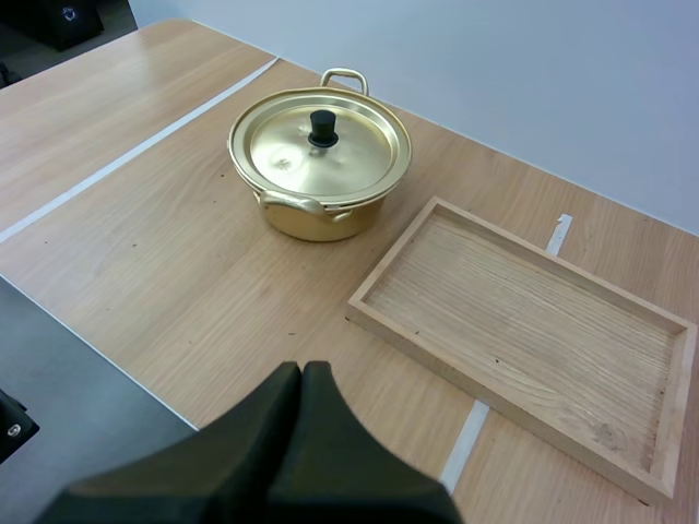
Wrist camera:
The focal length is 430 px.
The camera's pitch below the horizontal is 53 degrees.
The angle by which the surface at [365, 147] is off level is 13 degrees.
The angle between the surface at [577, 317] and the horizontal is 0 degrees.
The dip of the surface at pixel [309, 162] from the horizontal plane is 11 degrees.
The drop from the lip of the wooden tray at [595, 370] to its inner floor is 0.016 m.
